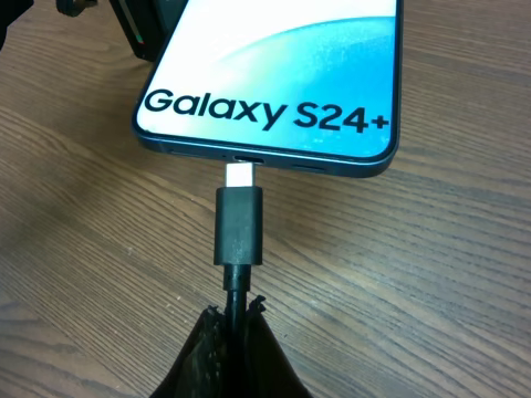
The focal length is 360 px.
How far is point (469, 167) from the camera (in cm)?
28.6
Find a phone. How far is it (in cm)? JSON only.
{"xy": [270, 93], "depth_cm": 10.3}
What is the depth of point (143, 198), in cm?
34.4
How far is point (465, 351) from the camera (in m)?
0.244
